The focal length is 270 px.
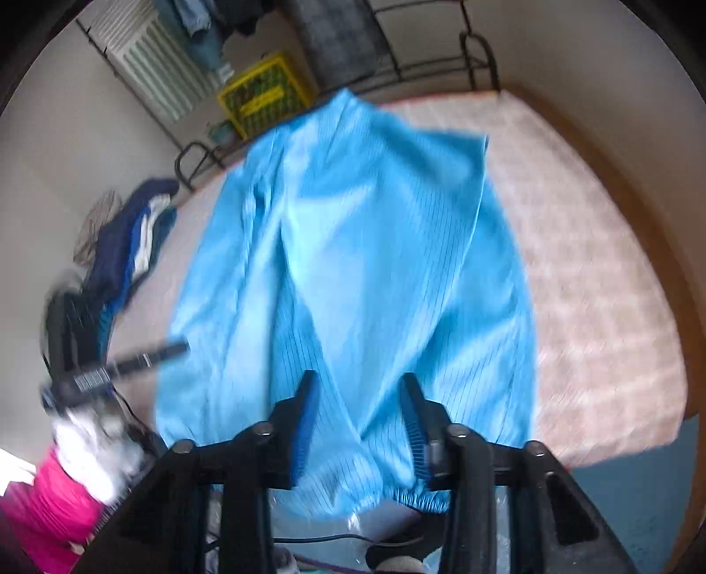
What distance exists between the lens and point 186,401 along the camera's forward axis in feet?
0.90

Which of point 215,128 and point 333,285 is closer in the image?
point 333,285

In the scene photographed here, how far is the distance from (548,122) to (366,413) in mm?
515

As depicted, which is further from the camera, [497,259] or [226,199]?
[226,199]

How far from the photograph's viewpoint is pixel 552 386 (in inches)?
6.36

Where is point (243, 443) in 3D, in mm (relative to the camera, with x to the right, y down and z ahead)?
(-32, 39, 65)

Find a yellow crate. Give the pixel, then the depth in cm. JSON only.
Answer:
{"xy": [265, 95], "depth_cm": 78.2}

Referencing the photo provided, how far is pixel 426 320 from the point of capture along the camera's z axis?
21.9 centimetres

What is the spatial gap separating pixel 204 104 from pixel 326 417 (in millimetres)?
1356

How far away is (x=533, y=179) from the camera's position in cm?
25.4

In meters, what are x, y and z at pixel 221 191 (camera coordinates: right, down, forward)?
(-0.273, -0.230, 0.470)

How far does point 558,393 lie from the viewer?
0.16m

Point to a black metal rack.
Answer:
[475,48]

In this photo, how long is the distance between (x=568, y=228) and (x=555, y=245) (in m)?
0.04

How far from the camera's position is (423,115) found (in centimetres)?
40.3

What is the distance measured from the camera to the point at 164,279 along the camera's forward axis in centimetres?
48.5

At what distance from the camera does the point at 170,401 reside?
0.923 feet

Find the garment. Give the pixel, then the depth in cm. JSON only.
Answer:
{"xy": [353, 243], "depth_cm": 29.1}

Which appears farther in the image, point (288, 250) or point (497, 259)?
point (288, 250)

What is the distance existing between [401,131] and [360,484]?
1.421 ft
